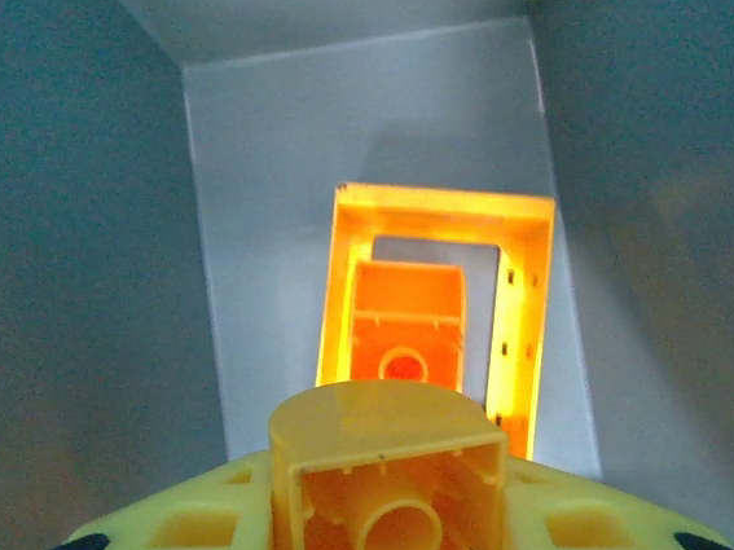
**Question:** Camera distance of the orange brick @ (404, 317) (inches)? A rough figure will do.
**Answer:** 5 in.

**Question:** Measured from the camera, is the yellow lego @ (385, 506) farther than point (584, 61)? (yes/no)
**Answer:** No.

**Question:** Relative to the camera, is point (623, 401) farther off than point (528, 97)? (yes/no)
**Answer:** No.

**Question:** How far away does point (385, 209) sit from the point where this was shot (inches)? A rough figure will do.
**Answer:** 6 in.

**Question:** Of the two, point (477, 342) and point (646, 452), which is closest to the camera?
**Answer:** Point (646, 452).

